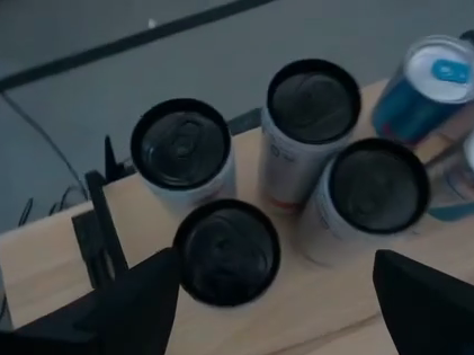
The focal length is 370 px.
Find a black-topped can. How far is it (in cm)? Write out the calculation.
Position in the image: (180, 142)
Endpoints: (137, 170), (229, 138)
Size in the image = √((229 - 137)² + (170 - 138)²) = 97 px
Real size ≈ 5.2 cm
Depth = focal length · real size / size in the image = 370 · 5.2 / 97 = 19.8 cm
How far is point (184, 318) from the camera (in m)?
0.32
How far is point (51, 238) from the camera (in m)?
0.48
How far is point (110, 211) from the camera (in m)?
0.34
